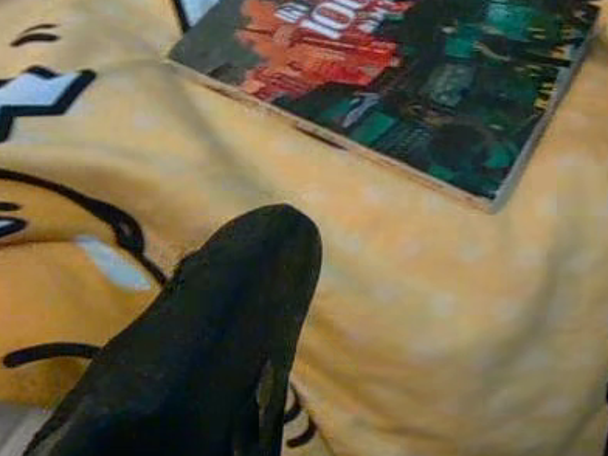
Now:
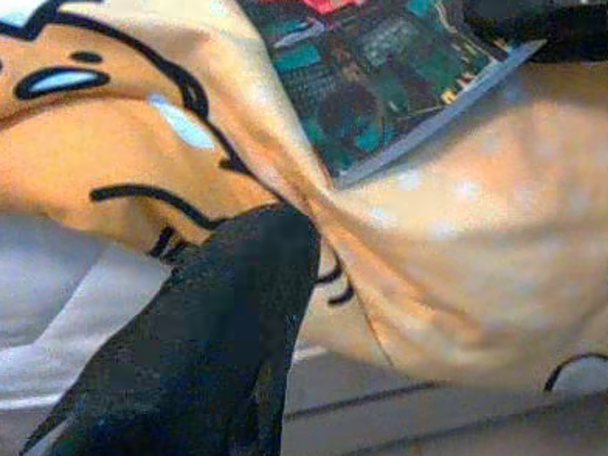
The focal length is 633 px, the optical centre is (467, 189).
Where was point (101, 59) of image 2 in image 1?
[17, 206]
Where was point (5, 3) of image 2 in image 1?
out of view
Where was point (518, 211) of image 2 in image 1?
[488, 328]
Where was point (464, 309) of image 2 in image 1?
[438, 438]
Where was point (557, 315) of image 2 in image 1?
[540, 434]
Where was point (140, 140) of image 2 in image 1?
[65, 289]
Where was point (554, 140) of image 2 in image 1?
[521, 248]
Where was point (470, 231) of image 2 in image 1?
[438, 355]
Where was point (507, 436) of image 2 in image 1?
out of view
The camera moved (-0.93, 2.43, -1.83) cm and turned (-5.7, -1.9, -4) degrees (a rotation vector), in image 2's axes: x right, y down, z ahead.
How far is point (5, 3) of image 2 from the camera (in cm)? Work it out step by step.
Match in image 1: out of view, so can't triangulate
Estimated depth ≈ 26.8 cm
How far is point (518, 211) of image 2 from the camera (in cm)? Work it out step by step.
Match in image 1: (488, 328)
Lens distortion: small
Corrected for the turn = (488, 328) rotated by (5.7, 1.9, 4) degrees = (501, 265)
Disparity in y = 265 - 211 = 54 px
Pixels from centre = 265 - 189 = 76 px
Depth = (focal length × move down - pixels from centre × move ahead) / disparity = (633 × 2.43 - 76 × (-1.83)) / 54 = (1538.19 - (-139.08)) / 54 = 1677.27 / 54 = 31.1 cm
